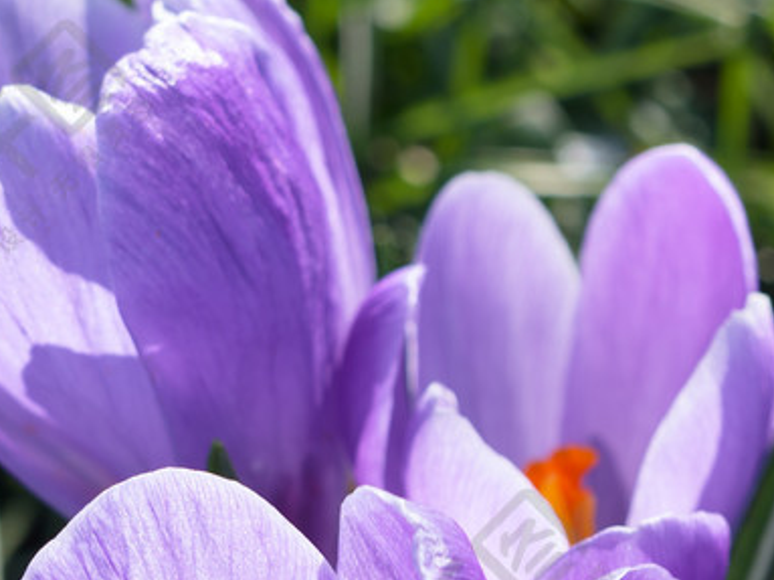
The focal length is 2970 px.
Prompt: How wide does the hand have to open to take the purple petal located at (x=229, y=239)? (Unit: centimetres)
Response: I'd estimate 2.0 centimetres.

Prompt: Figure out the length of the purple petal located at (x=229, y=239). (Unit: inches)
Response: It measures roughly 1.7 inches.

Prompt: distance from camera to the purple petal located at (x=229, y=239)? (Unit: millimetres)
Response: Around 257 millimetres.

